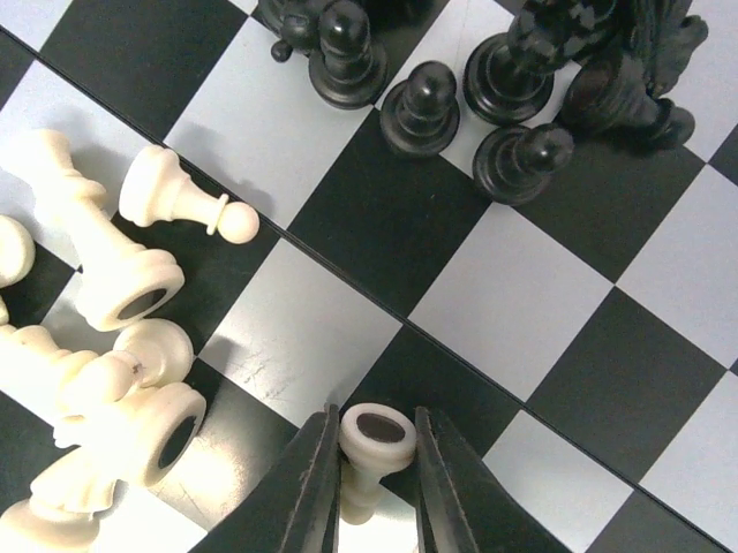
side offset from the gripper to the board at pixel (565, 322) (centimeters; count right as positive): +4
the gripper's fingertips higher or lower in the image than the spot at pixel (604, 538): higher
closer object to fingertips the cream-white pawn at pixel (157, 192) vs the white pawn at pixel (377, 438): white pawn
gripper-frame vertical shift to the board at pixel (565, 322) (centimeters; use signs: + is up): +2
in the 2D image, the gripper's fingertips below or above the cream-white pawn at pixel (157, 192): below
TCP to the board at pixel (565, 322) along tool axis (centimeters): 1
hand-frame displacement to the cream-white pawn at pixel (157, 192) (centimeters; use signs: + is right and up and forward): -4, +5, +1
